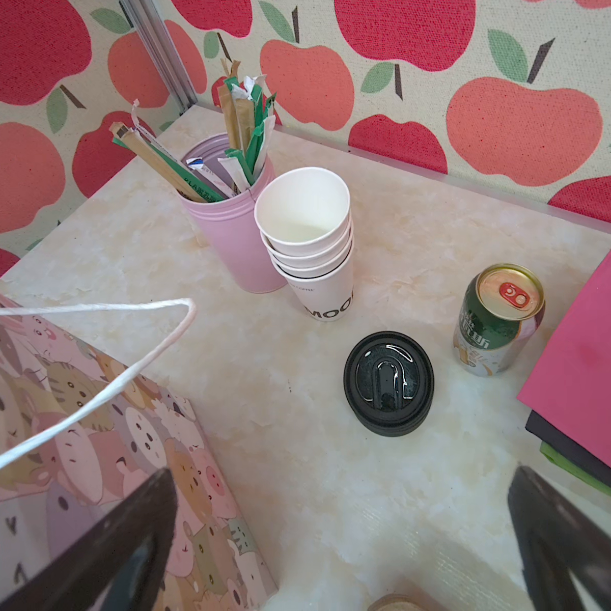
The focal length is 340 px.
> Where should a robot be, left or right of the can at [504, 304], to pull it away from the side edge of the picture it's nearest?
left
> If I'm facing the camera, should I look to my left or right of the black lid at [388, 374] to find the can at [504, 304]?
left
